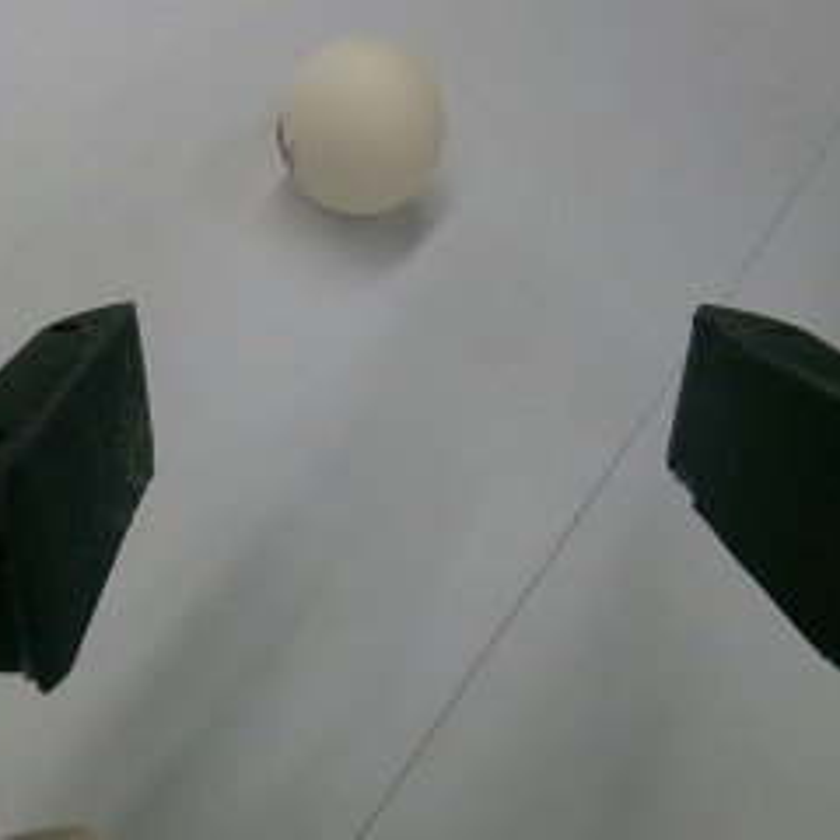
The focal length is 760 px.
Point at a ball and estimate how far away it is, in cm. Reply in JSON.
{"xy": [358, 120], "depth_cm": 16.3}
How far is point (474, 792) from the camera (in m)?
0.14
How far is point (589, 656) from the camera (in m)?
0.15
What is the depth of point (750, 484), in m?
0.10
